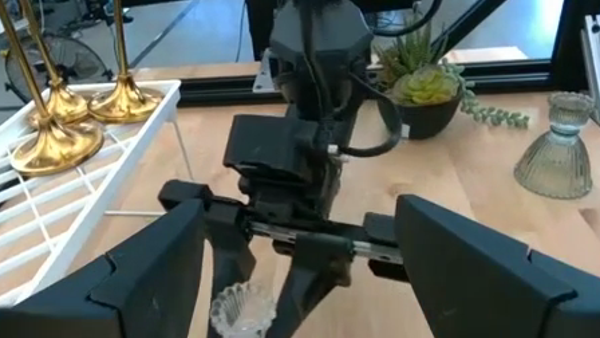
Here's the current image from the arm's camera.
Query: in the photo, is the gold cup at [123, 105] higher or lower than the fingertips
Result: higher
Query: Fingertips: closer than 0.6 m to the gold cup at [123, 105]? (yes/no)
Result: yes
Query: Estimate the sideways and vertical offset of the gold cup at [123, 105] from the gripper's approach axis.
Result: 0.119 m left; 0.042 m down
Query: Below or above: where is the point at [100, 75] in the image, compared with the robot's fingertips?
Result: above
